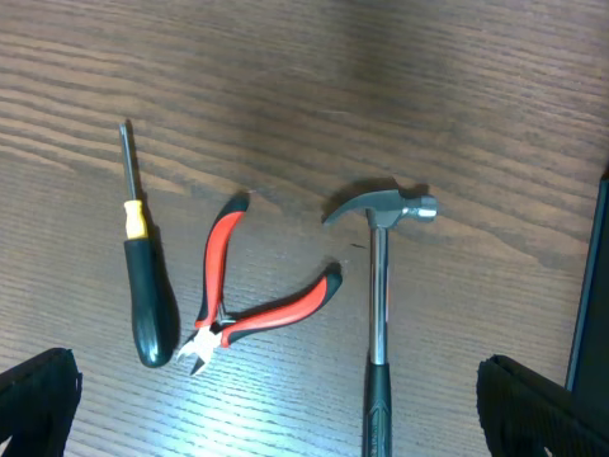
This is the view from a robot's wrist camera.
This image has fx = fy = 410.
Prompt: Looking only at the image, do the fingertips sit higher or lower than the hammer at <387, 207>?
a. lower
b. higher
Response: a

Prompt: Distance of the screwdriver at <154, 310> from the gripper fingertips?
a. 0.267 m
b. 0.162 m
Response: b

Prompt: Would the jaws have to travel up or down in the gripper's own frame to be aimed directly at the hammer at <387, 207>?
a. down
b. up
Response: a

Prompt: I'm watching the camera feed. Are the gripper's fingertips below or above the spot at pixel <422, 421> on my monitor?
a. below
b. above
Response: b

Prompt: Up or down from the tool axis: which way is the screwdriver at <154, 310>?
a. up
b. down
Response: b

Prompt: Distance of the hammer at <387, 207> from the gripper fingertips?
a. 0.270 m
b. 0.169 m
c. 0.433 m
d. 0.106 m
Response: b

